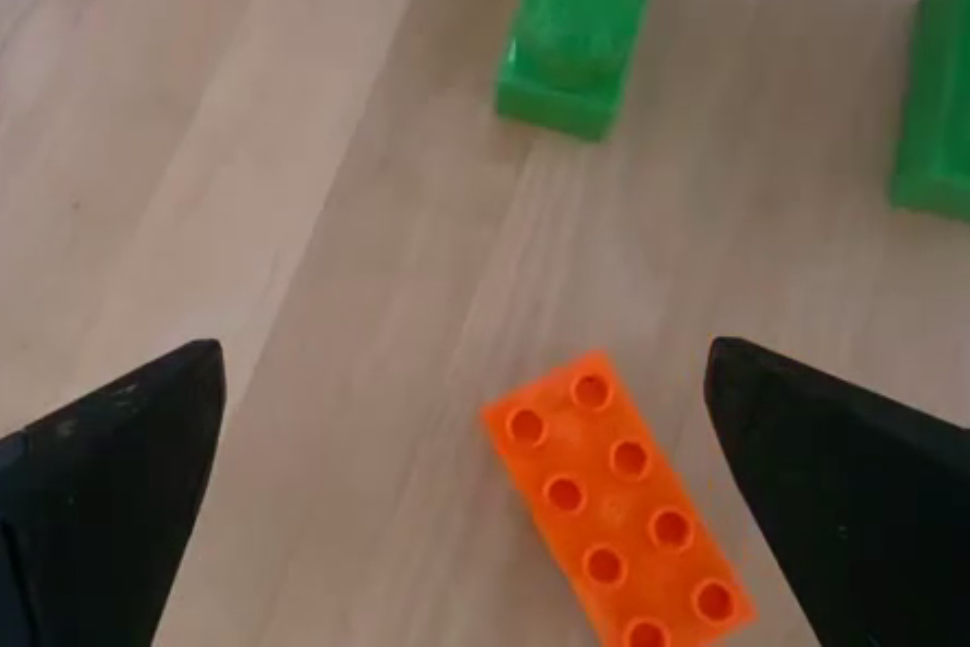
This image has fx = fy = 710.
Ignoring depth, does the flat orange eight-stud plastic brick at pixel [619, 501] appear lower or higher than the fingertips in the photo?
lower
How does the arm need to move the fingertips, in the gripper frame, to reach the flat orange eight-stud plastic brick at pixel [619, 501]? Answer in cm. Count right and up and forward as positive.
(+3.6, -4.3, +2.6)
